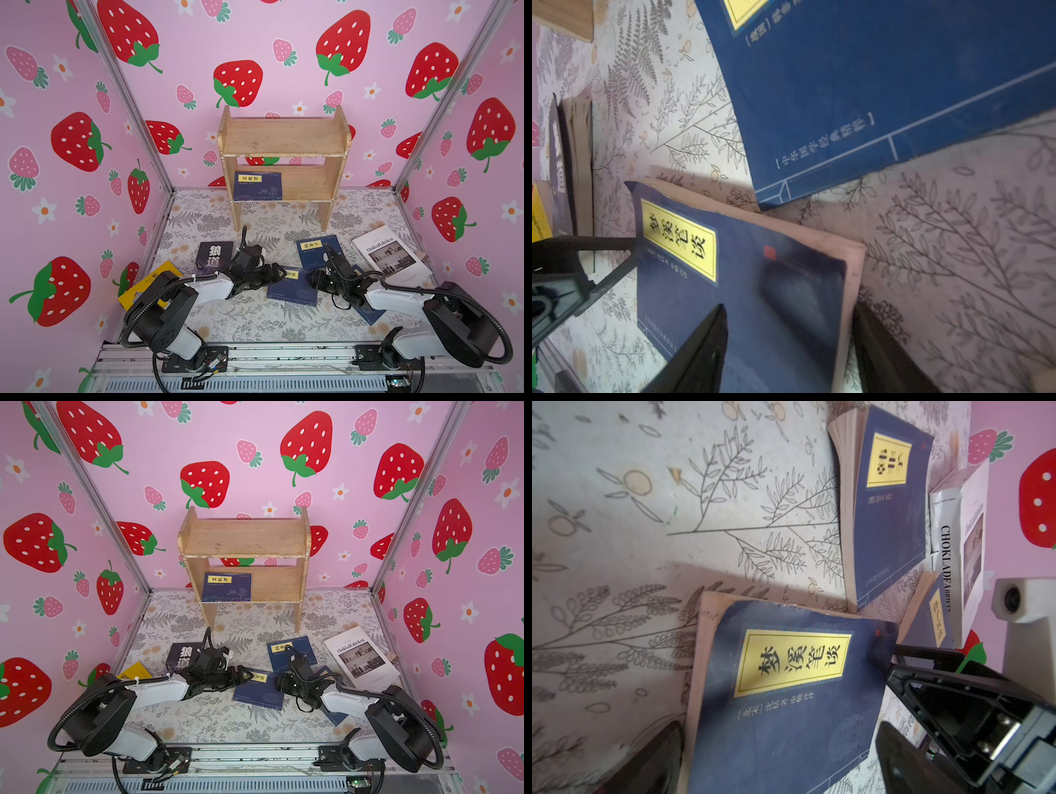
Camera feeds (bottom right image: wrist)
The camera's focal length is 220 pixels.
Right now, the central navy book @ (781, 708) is 1 in from the gripper tips.
